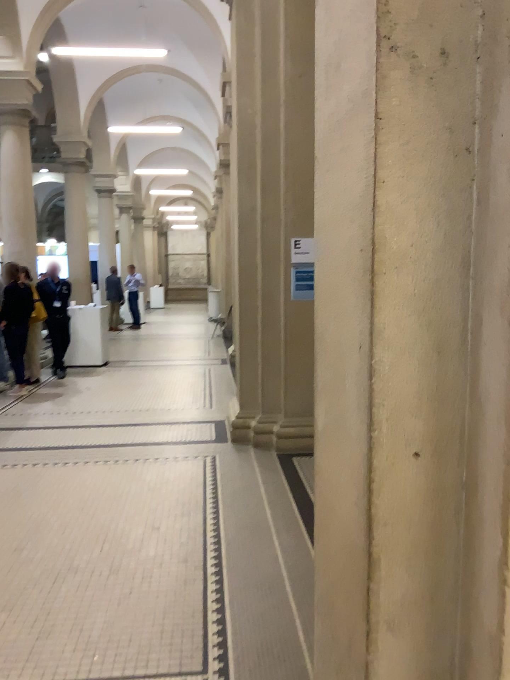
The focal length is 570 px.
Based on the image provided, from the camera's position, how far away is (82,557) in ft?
10.0

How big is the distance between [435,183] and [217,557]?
8.38 feet

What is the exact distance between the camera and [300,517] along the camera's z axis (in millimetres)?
3533

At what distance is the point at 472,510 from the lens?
3.38ft

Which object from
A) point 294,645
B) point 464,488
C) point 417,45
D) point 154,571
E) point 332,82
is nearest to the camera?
point 417,45

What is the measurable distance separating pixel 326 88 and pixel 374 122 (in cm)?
42

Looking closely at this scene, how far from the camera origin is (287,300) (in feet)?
15.8

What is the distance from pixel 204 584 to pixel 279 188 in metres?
3.18

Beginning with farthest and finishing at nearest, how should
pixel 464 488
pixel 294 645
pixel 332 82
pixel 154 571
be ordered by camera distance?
pixel 154 571, pixel 294 645, pixel 332 82, pixel 464 488

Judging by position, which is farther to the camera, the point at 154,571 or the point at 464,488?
the point at 154,571

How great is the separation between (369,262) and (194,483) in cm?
338

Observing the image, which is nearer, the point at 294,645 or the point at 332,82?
the point at 332,82

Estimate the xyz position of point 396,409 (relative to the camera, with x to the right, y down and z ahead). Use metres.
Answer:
(0.26, 0.13, 1.06)

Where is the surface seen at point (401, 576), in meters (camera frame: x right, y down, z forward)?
(0.28, 0.46, 1.10)

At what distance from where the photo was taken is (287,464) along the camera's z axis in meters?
4.51

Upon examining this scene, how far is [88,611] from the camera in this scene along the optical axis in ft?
8.41

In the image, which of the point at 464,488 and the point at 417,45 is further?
the point at 464,488

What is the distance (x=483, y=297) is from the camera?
38.8 inches

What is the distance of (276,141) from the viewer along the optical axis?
4.82m

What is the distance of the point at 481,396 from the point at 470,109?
508mm

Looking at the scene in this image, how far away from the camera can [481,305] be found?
993mm

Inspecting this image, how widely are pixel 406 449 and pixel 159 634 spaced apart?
5.99 feet

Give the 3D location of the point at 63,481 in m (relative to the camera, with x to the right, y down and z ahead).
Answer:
(-1.45, 1.08, 4.27)
